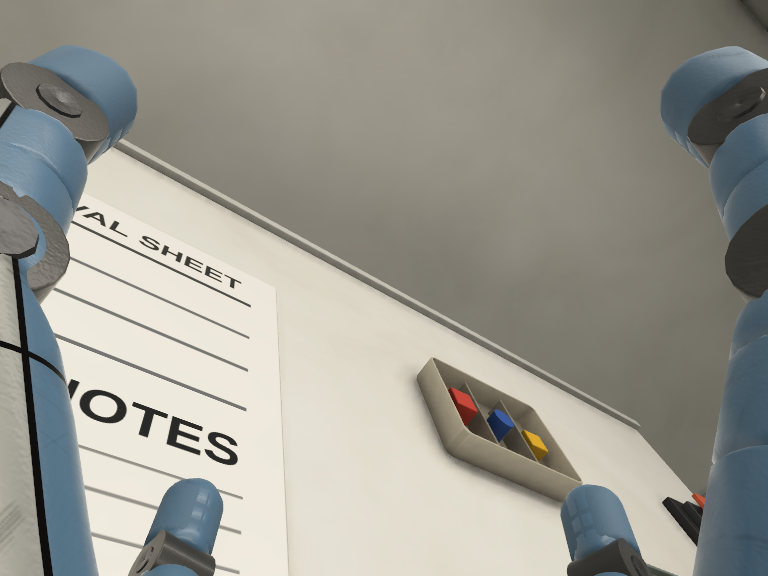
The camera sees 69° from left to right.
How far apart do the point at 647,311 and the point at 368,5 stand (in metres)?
1.045

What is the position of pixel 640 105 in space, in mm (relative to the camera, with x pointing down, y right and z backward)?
(-402, 564, -1228)

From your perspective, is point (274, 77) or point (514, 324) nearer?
point (274, 77)

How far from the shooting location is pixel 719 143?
82mm

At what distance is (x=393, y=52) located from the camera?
108.2 cm

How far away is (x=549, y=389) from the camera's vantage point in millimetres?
1010

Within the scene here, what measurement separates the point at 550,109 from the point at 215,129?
69.6 centimetres

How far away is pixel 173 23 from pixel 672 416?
1.673 meters

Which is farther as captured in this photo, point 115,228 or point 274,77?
point 274,77

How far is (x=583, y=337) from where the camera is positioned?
1491mm

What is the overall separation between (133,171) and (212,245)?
0.154 metres

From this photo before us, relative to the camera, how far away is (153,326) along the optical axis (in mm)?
446

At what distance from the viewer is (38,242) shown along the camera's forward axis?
0.064m

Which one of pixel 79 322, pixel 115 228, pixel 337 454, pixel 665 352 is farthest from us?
pixel 665 352

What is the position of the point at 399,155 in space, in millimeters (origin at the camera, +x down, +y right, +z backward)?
(-279, 33, -1175)

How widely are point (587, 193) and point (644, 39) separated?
335mm

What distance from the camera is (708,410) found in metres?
1.714

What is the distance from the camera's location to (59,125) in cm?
8.1

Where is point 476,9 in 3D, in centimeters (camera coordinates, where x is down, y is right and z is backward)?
(-53.7, 17.8, -107.6)

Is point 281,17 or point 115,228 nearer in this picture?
point 115,228

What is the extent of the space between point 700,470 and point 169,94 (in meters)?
1.908

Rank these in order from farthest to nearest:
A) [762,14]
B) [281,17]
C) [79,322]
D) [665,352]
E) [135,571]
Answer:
[665,352]
[762,14]
[281,17]
[79,322]
[135,571]

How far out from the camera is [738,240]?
0.066m
